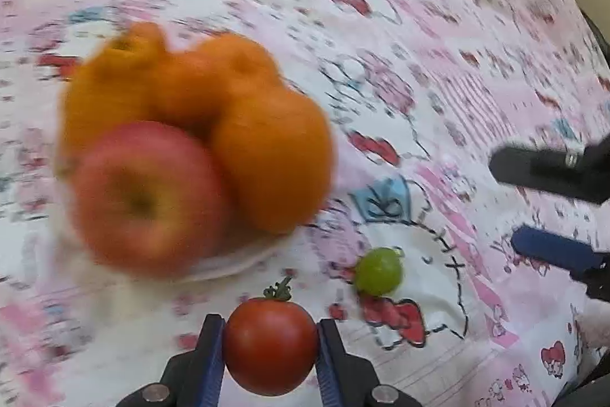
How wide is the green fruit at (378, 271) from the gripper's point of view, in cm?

The real width of the green fruit at (378, 271) is roughly 3.2 cm.

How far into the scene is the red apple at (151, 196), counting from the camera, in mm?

The estimated depth of the red apple at (151, 196) from the camera is 151 mm.

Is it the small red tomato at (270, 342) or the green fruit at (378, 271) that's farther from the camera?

Measured from the camera, the farther of the small red tomato at (270, 342) and the green fruit at (378, 271) is the green fruit.

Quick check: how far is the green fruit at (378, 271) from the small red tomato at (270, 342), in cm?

The green fruit at (378, 271) and the small red tomato at (270, 342) sit about 13.4 cm from each other.

